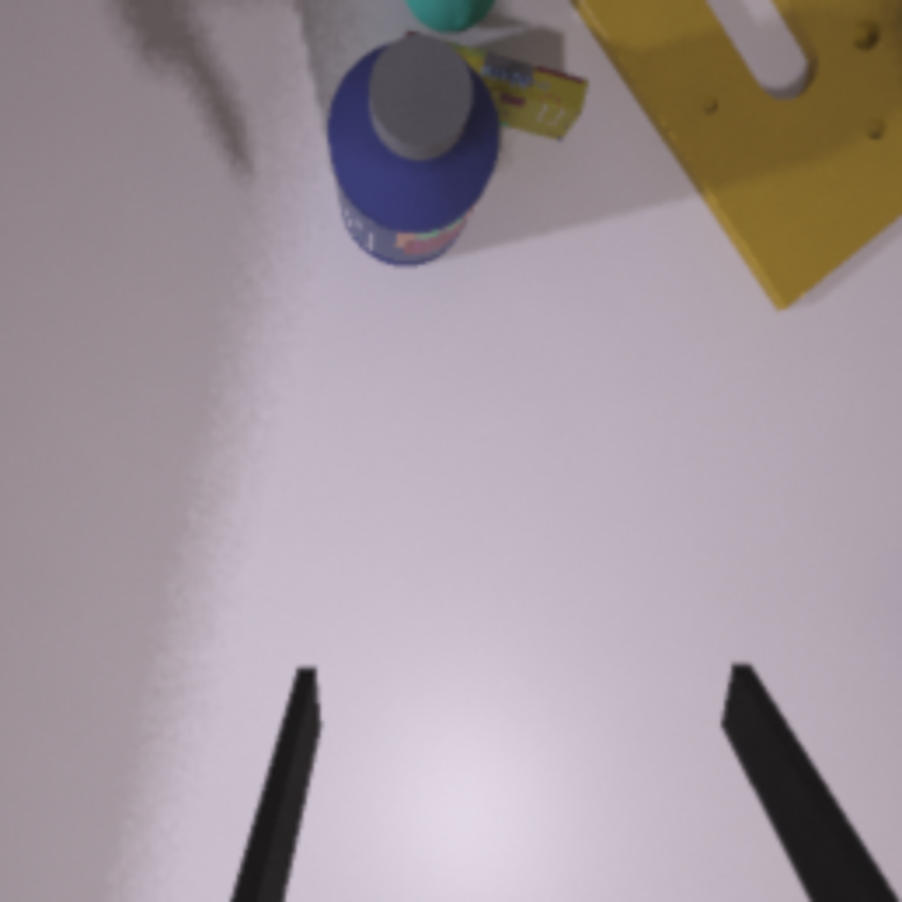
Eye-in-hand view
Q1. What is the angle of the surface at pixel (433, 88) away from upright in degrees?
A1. about 90°

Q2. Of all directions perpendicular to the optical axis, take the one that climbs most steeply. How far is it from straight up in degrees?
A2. about 83°

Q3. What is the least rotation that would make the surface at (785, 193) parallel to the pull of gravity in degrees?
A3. about 90°

